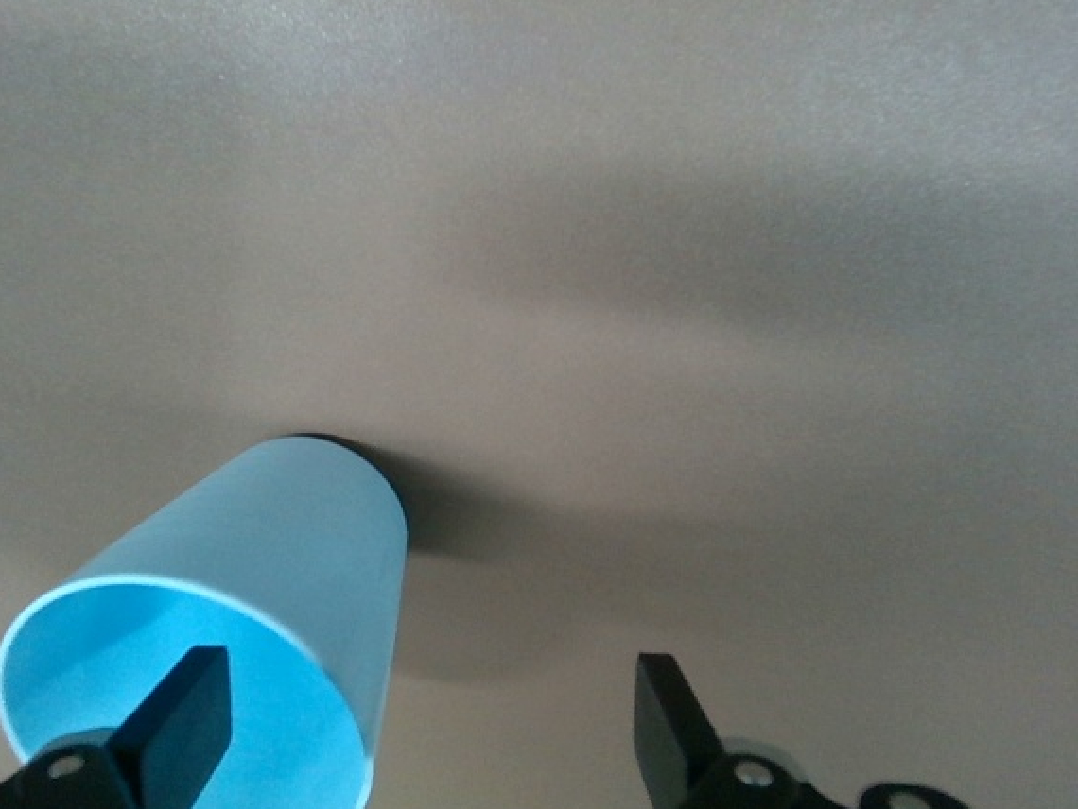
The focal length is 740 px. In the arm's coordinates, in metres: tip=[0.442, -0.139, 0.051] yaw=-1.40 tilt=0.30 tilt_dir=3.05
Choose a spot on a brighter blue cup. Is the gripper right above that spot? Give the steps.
Brighter blue cup: at (273, 562)
Going straight down, the gripper lands at: (457, 561)
Gap right in the image ≈ -0.023 m
Gap up in the image ≈ 0.048 m
Image right, in the arm's axes = (cos(yaw), sin(yaw)) = (cos(-1.40), sin(-1.40)) = (0.170, -0.985)
Image up, in the arm's axes = (-sin(yaw), cos(yaw)) = (0.985, 0.170)
Move = gap right · image right + gap up · image up = -0.023 · (0.170, -0.985) + 0.048 · (0.985, 0.170) = (0.043, 0.031) m
New position = tip + move = (0.442, -0.139) + (0.043, 0.031) = (0.485, -0.108) m
Length of the move = √(0.043² + 0.031²) = 0.053 m
Lined up (within 0.02 m)? 0.053 ≥ 0.02, so no
